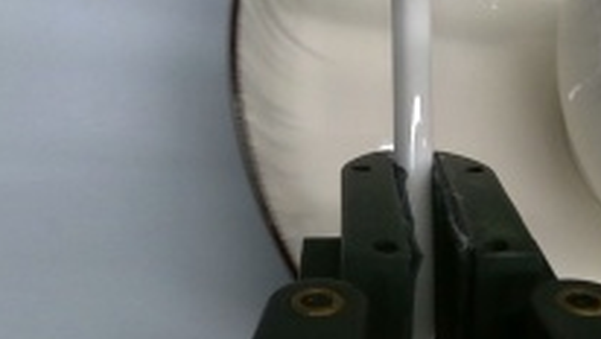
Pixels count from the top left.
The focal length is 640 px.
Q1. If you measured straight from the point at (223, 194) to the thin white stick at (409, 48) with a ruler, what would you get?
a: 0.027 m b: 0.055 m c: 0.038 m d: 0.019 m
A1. b

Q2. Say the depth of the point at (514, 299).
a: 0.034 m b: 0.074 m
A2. b

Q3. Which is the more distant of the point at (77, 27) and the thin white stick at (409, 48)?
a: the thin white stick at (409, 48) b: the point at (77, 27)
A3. b

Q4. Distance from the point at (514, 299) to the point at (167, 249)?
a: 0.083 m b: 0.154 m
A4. a

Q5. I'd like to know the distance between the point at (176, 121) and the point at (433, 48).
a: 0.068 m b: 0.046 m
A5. a

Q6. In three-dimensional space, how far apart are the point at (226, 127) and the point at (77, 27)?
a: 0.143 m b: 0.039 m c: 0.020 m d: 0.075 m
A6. b

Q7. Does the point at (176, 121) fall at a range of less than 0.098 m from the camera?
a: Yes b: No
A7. b

